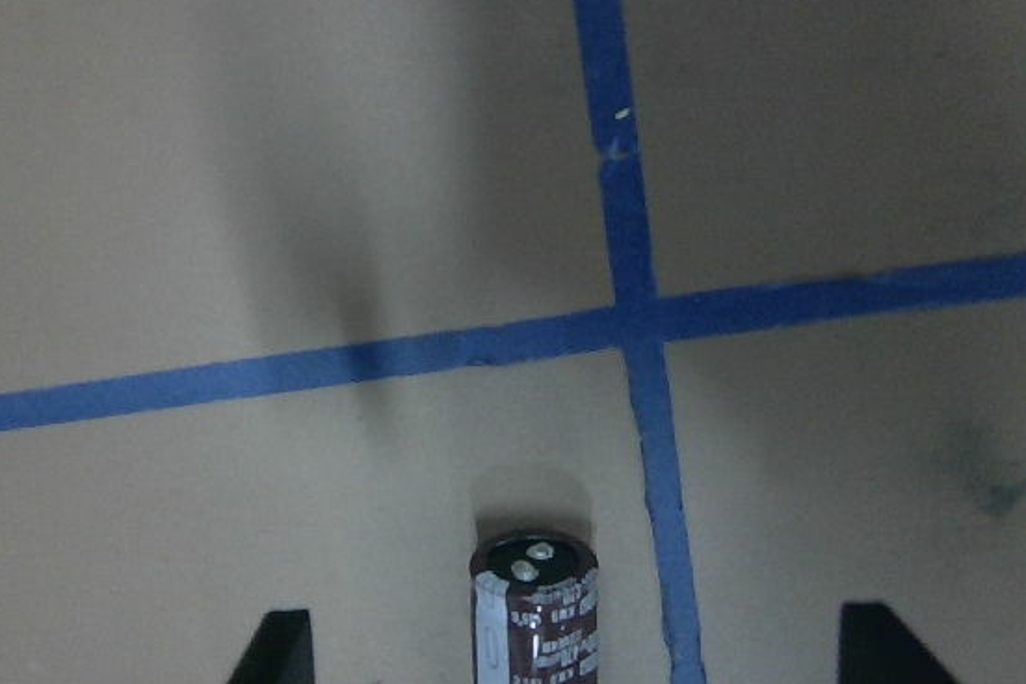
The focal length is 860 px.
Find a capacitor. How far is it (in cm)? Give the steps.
Location: (536, 640)
Edge pixels: (474, 644), (597, 644)
Size in the image = 597 - 474 = 123 px
Actual size ≈ 3.0 cm
Distance from the camera = focal length * actual size / size in the image = 860 * 3.0 / 123 = 21.0 cm
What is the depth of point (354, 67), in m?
0.196
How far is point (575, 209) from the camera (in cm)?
20.0
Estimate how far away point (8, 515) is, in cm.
23.2
